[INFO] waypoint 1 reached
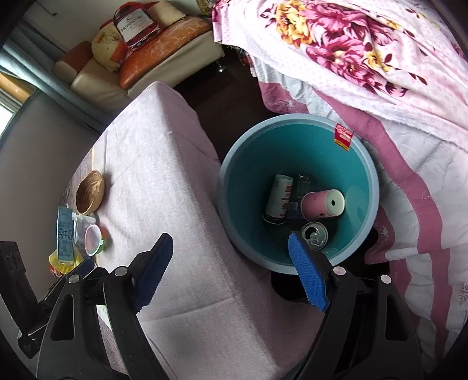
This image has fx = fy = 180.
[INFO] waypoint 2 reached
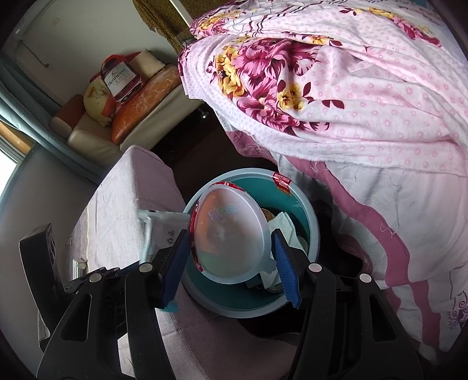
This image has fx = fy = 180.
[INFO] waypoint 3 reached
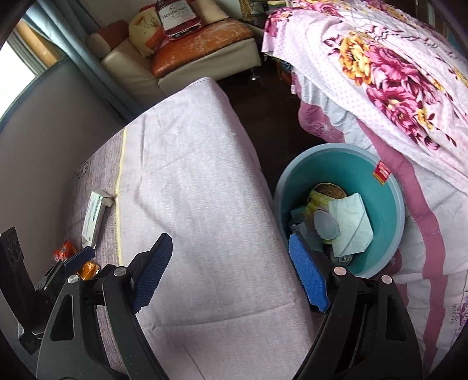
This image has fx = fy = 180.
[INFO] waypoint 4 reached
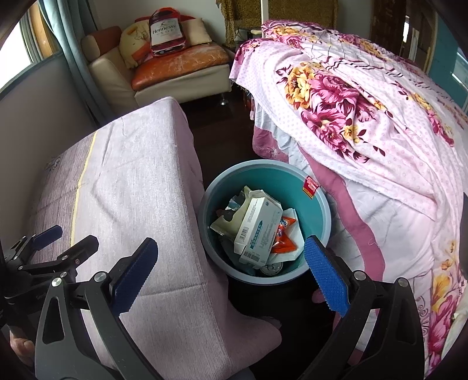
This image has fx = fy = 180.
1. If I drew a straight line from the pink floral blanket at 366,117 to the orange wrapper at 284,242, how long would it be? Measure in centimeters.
29.6
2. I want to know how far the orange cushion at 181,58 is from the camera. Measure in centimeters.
91.7
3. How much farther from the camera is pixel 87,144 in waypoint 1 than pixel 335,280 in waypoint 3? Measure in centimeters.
78.9
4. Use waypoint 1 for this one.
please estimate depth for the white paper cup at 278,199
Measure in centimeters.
40.1
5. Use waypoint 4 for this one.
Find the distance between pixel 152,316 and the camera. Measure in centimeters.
17.6
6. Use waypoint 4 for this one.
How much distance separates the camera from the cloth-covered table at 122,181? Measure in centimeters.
30.0
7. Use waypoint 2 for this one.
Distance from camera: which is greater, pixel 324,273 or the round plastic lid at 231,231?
round plastic lid at 231,231
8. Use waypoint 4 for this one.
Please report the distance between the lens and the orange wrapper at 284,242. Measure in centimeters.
34.6
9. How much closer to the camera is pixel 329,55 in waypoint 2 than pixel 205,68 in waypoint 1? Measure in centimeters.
97.0
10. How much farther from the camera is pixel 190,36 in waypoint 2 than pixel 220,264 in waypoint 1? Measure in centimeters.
90.7
